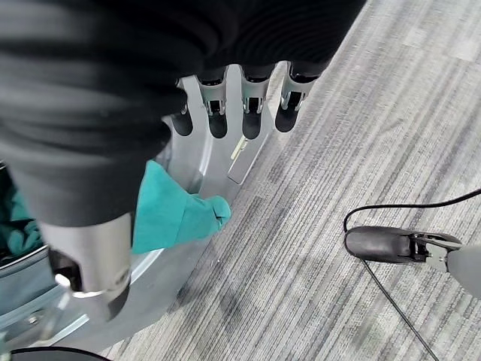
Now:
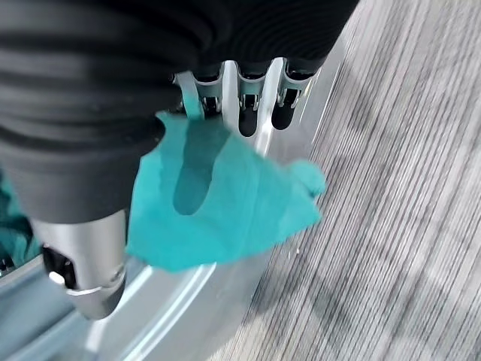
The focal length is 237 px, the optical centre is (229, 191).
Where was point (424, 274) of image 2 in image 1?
[291, 287]
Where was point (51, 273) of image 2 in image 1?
on the gripper
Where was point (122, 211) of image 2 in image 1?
on the gripper
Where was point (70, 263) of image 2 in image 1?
on the gripper
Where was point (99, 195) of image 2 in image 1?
on the gripper
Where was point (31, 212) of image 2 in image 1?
on the gripper
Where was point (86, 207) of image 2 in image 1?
on the gripper
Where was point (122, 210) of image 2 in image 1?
on the gripper
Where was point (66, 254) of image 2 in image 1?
on the gripper
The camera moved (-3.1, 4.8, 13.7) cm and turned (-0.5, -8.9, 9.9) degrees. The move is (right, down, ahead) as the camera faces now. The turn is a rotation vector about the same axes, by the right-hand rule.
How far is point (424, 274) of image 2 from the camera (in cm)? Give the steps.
Same point in image 1: (291, 287)
Lens distortion: small
Without the rotation = (291, 287) rotated by (0.5, 8.9, -9.9) degrees = (349, 274)
Parallax in x = 349 - 424 = -75 px
Pixels from centre = 349 - 229 = 120 px
Depth = (focal length * move right - pixels from centre * move ahead) / parallax = (237 * (-3.1) - 120 * 13.7) / (-75) = (-734.7 - 1644) / (-75) = -2378.7 / (-75) = 31.7 cm
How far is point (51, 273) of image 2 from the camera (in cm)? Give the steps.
Same point in image 1: it moves with the camera, so can't triangulate
Estimated depth ~ 7.2 cm
